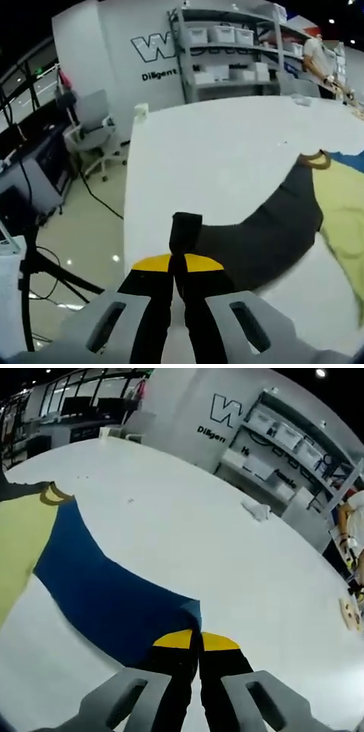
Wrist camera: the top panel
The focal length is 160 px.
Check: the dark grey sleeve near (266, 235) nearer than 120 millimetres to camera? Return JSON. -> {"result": false}
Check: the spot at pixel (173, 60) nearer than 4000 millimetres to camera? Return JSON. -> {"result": true}
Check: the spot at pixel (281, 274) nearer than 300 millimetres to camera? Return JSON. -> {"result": true}
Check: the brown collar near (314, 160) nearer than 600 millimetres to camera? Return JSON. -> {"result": true}
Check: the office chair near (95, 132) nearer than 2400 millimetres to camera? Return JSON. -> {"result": true}
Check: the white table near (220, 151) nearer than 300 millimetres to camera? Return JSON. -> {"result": false}
